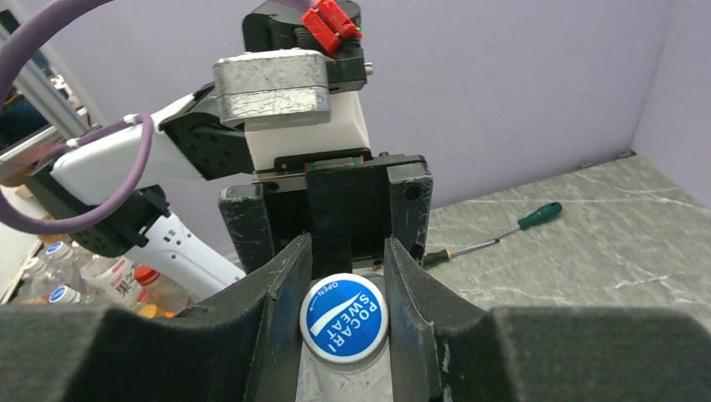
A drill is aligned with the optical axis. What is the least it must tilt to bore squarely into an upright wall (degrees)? 39
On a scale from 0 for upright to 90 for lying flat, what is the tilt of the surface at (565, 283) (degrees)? 90
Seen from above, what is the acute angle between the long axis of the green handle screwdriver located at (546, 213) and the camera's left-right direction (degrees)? 12
